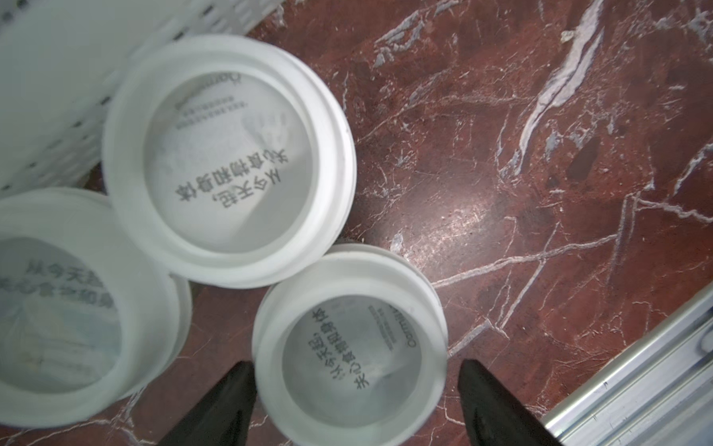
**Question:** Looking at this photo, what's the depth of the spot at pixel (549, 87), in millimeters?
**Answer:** 159 millimeters

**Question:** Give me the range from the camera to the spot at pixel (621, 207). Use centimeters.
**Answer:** 17.7 centimeters

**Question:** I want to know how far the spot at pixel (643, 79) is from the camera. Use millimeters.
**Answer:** 163 millimeters

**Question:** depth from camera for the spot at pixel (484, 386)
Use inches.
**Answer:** 3.1 inches

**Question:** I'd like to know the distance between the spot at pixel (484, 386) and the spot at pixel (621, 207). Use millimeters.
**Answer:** 177 millimeters

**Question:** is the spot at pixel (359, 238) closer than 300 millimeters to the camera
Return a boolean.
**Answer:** true

